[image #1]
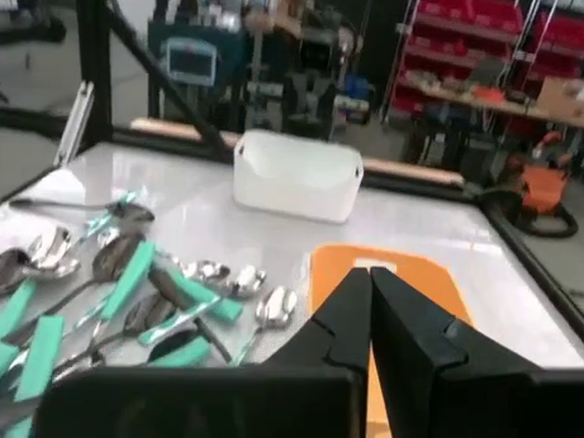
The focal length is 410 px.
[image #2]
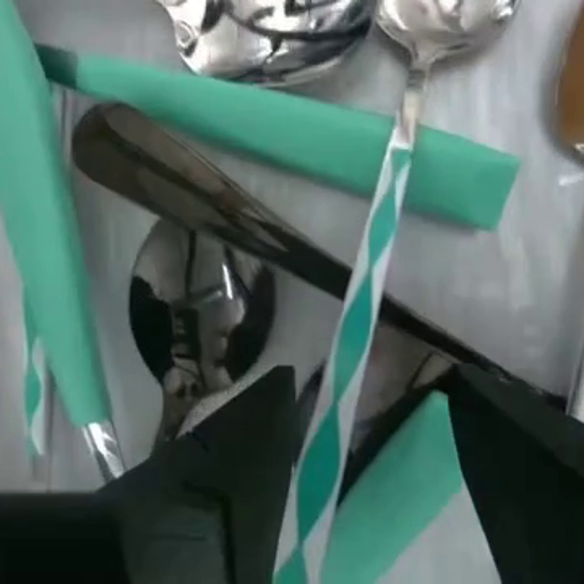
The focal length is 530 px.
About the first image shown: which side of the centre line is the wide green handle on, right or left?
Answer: Left
